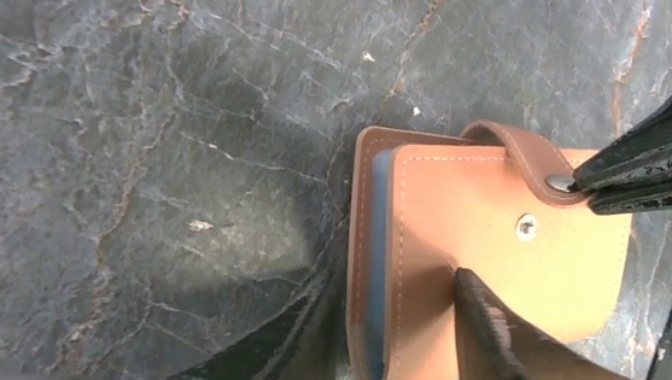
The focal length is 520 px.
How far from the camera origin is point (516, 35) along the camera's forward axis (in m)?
0.201

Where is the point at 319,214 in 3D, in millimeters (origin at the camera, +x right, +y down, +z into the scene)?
(-4, 7, 154)

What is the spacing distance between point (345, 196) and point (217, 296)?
47 millimetres

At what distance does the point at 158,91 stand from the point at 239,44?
0.99 inches

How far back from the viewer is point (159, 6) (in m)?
0.134

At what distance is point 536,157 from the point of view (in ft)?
0.477

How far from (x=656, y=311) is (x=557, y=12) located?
16.2cm

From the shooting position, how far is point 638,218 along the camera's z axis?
0.802 feet

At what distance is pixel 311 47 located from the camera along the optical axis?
0.508 feet

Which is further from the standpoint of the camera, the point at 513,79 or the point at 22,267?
the point at 513,79

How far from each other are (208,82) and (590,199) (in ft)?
0.343

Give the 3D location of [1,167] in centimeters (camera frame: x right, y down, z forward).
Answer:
(-6.8, -0.4, 11.7)

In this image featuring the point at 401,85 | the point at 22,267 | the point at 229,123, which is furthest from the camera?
the point at 401,85

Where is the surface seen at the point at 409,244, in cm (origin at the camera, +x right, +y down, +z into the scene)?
(2.0, 1.4, 13.6)

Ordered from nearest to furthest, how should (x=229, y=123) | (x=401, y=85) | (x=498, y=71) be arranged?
(x=229, y=123) → (x=401, y=85) → (x=498, y=71)

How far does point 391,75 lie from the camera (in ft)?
0.554

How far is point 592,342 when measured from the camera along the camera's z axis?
22.1 centimetres

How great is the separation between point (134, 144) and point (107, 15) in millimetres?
30

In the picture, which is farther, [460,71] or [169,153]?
[460,71]

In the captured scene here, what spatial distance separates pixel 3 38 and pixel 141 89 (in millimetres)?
27

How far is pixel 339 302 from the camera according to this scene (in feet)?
0.482

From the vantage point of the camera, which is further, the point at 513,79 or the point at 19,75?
the point at 513,79

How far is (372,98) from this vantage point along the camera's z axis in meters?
0.165
